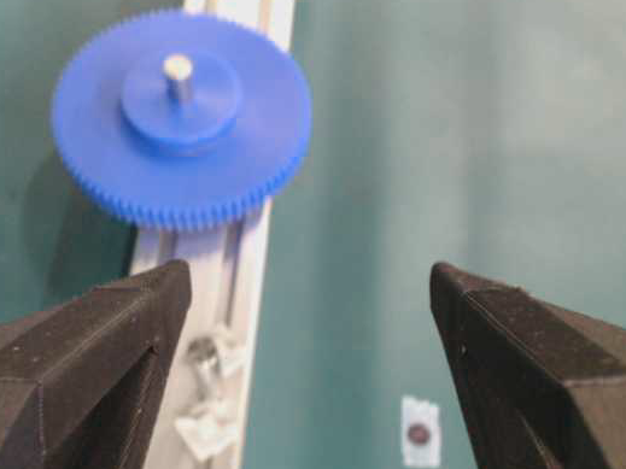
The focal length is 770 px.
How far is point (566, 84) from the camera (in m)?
0.464
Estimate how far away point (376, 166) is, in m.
0.421
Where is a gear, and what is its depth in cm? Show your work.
Pixel: (181, 113)
Edges: (52, 120), (310, 120)
Span in the image = 310 − 52 = 258 px
Real span ≈ 11.6 cm
Distance from the camera = focal length × real span ÷ span in the image = 770 × 11.6 ÷ 258 = 34.6 cm
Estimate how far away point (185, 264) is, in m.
0.160
